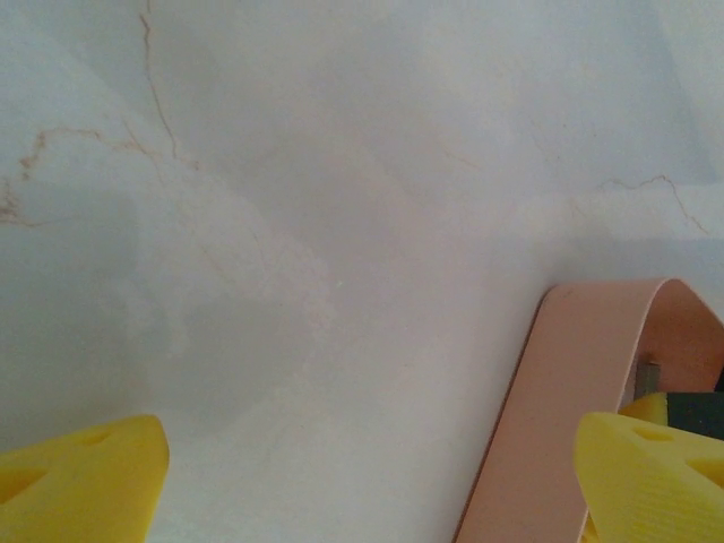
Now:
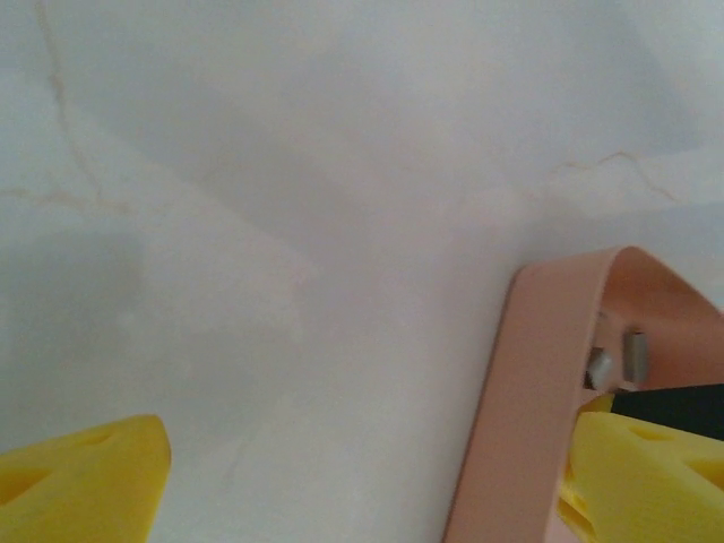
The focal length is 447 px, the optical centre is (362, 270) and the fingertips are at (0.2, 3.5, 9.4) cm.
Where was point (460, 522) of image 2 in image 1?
[474, 527]
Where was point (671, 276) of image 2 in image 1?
[707, 313]
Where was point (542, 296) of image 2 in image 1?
[578, 316]
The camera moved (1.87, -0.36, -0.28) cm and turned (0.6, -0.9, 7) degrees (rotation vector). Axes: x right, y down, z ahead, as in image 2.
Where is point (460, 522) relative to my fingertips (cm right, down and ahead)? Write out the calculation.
Match in image 1: (474, 527)
Lens distortion: small
Without the rotation = (474, 527) rotated by (-0.6, 0.9, -7) degrees = (513, 518)
Shift in x = 513 - 460 = 53 px
Pixels from centre = 513 - 362 = 151 px
Depth = (focal length * move right - pixels from centre * move ahead) / shift = (447 * 1.87 - 151 * (-0.28)) / 53 = (835.89 - (-42.28)) / 53 = 878.17 / 53 = 16.6 cm
Right of the camera ≈ 3.7 cm
Down from the camera ≈ 9.5 cm
From the fingertips = (right, down, depth) - fingertips = (3.7, 9.5, 16.6) - (0.2, 3.5, 9.4) = (3.5, 6.0, 7.2) cm
Between the fingers? no
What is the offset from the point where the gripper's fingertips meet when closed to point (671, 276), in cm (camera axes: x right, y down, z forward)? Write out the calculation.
Match in image 1: (707, 313)
Lens distortion: small
Without the rotation = (707, 313) rotated by (-0.6, 0.9, -7) degrees = (722, 275)
Shift in x = 722 - 671 = 51 px
Pixels from centre = 722 - 362 = 360 px
Depth = (focal length * move right - pixels from centre * move ahead) / shift = (447 * 1.87 - 360 * (-0.28)) / 51 = (835.89 - (-100.8)) / 51 = 936.69 / 51 = 18.4 cm
Right of the camera ≈ 12.9 cm
Down from the camera ≈ 0.2 cm
From the fingertips = (right, down, depth) - fingertips = (12.9, 0.2, 18.4) - (0.2, 3.5, 9.4) = (12.7, -3.3, 9.0) cm
Between the fingers? no
